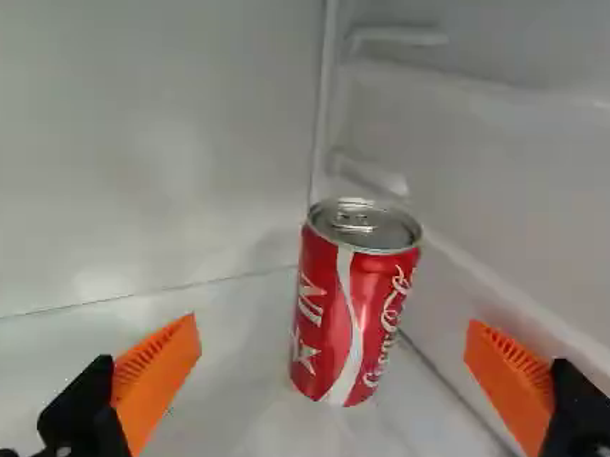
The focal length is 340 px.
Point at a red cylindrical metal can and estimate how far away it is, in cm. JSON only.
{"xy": [354, 311], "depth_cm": 14.9}
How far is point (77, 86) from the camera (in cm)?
18.2
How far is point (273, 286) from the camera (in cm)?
30.8
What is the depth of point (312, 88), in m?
0.245
